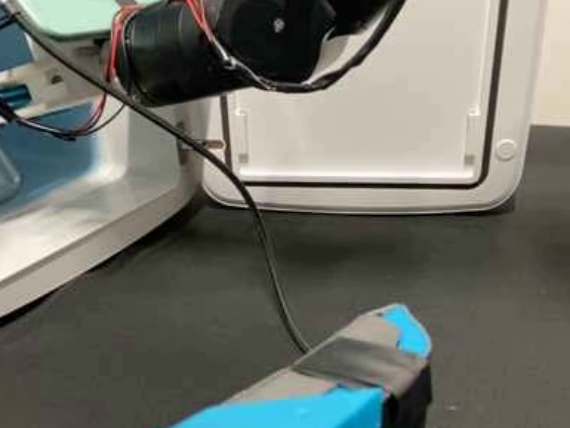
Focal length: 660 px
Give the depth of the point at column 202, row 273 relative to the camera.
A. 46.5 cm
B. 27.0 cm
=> A.
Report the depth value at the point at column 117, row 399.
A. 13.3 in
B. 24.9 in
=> A.
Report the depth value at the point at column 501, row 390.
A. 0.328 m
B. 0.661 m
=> A.
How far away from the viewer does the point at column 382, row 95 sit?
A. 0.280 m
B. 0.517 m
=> B.
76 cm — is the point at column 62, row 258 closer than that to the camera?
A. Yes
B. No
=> A.
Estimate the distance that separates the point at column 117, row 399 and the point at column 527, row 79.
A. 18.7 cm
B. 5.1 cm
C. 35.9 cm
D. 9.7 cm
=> C.
